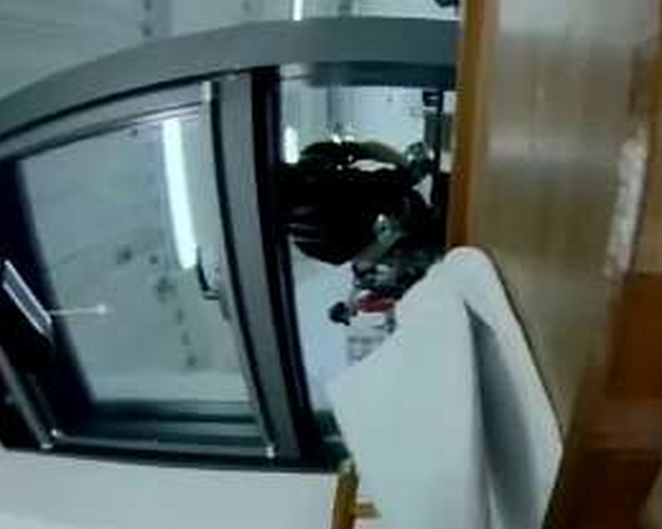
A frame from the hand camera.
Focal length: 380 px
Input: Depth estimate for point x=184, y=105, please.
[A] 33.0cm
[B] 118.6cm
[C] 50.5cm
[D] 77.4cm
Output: [D]
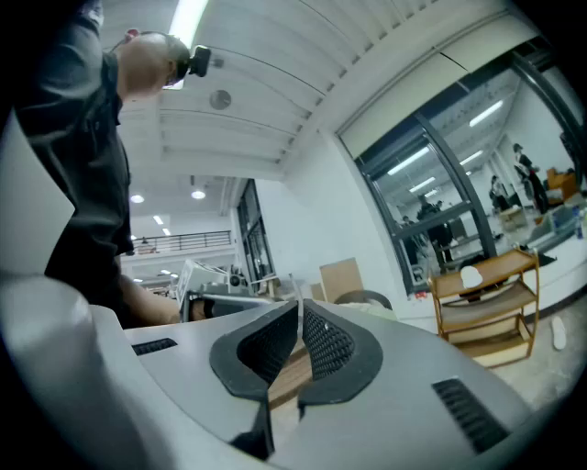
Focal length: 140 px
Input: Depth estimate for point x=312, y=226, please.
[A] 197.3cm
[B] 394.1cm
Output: [A]
